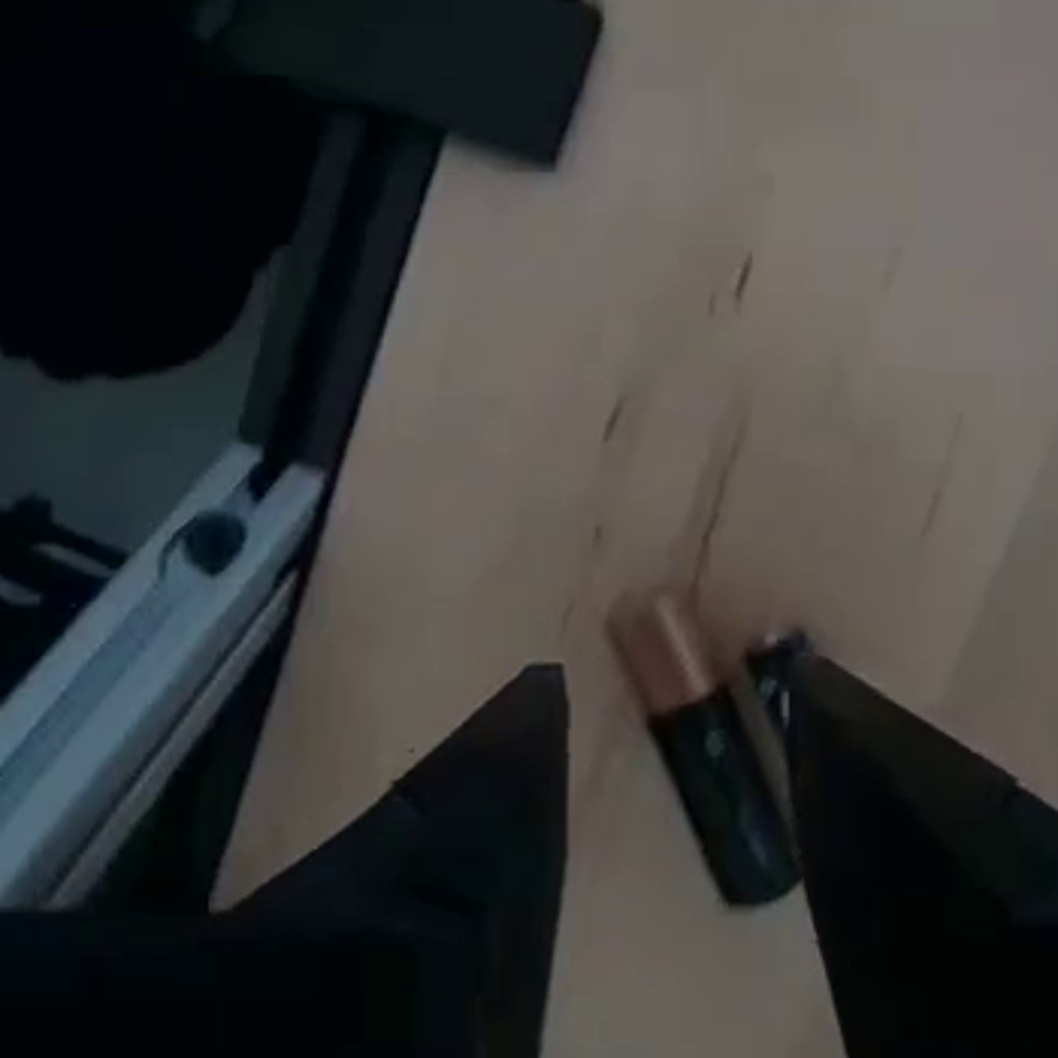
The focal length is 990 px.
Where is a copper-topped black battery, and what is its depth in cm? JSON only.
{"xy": [675, 675], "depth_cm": 15.4}
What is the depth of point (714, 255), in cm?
14.8
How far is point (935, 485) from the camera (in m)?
0.145
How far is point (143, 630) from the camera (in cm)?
14.9
